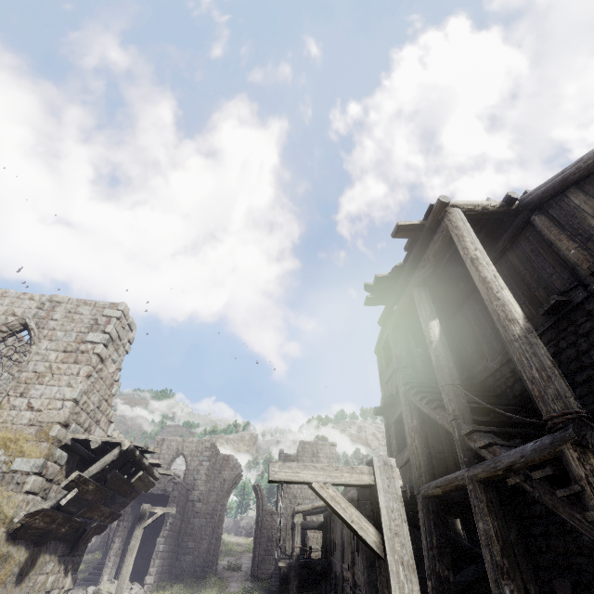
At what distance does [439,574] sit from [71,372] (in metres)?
11.8

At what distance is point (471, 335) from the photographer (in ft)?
30.8

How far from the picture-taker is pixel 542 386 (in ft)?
13.4

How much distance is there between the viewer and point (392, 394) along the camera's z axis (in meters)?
9.96

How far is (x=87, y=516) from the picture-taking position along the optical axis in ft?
33.1

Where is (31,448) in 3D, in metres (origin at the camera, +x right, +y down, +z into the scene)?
(-7.62, 4.35, 8.51)

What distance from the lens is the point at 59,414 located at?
30.1ft

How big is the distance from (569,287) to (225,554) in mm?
43366

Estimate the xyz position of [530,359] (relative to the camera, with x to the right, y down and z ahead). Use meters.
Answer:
(3.42, 0.92, 4.36)

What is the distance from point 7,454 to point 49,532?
271 cm

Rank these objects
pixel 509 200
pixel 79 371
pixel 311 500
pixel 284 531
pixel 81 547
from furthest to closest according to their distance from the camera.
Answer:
1. pixel 311 500
2. pixel 284 531
3. pixel 81 547
4. pixel 79 371
5. pixel 509 200

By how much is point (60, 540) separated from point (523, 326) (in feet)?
47.7

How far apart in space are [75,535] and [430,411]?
41.6ft

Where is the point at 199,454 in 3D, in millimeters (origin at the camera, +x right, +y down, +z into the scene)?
(-9978, 16031, 30266)

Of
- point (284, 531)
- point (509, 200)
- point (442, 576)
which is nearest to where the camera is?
point (442, 576)

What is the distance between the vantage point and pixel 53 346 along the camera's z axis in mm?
10586

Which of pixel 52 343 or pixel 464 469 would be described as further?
pixel 52 343

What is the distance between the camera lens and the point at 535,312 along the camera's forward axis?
23.1 ft

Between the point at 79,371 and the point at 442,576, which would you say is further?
the point at 79,371

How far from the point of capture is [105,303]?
1211cm

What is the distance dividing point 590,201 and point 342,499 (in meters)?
7.25

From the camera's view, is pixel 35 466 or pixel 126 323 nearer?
pixel 35 466

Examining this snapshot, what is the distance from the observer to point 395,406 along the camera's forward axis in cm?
990
